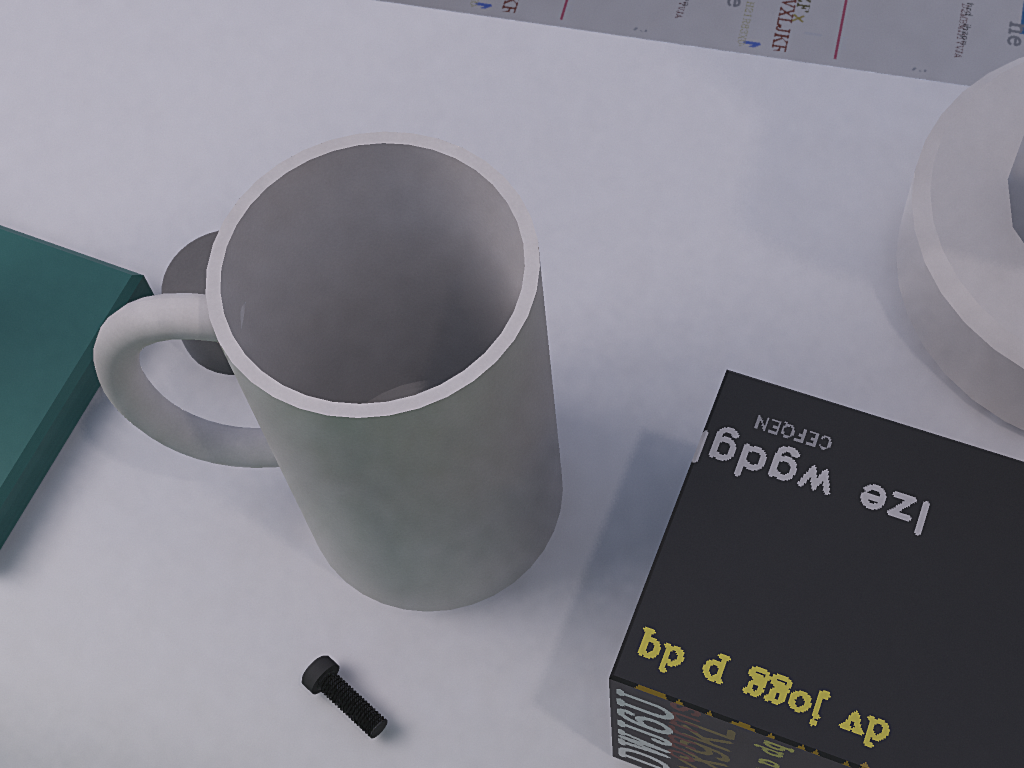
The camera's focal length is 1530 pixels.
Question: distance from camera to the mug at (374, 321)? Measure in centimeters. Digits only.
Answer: 38.2

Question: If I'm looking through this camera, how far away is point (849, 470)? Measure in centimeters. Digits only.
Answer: 32.8

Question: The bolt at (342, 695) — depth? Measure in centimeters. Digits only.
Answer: 37.1

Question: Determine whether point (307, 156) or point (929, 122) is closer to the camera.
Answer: point (307, 156)

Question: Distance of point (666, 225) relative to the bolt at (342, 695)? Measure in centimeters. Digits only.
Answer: 16.1

